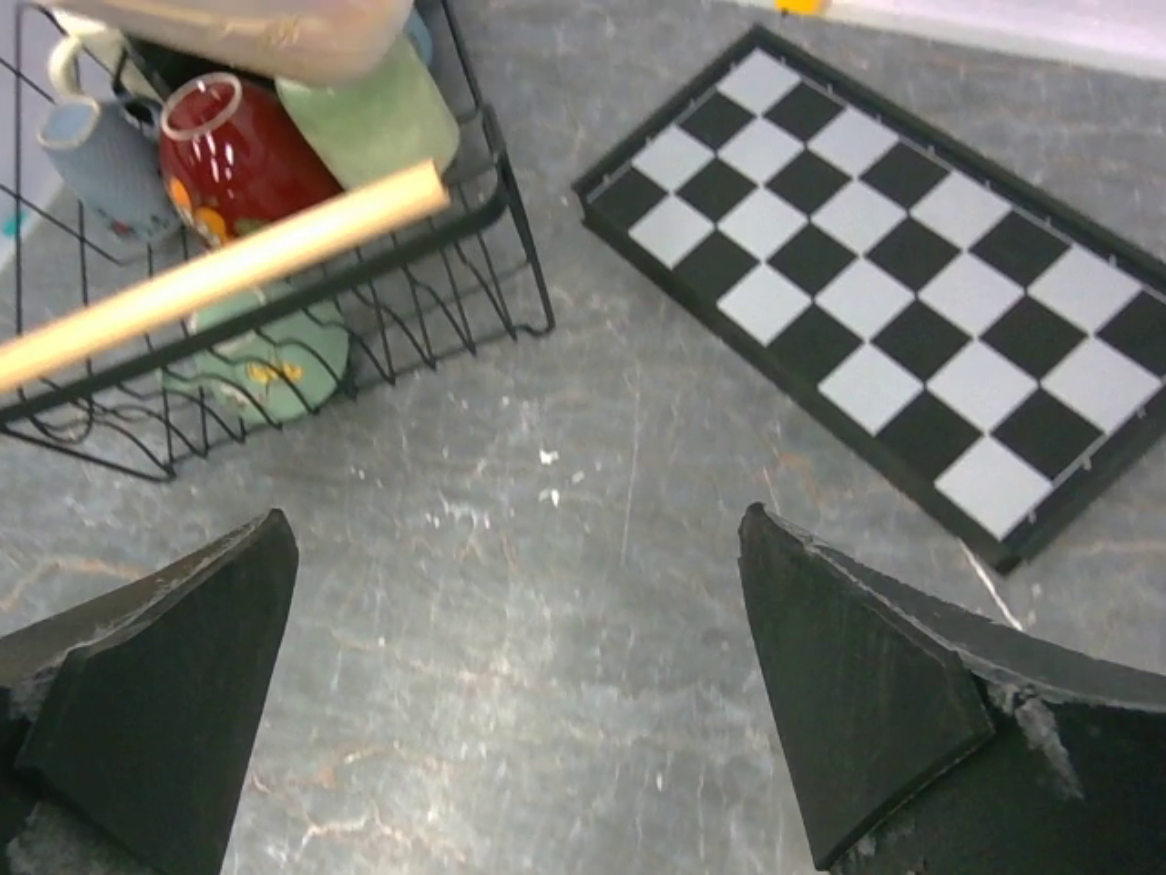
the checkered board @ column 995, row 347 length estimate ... 312 mm
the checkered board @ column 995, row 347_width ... 163 mm
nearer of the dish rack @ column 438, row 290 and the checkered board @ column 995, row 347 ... the checkered board
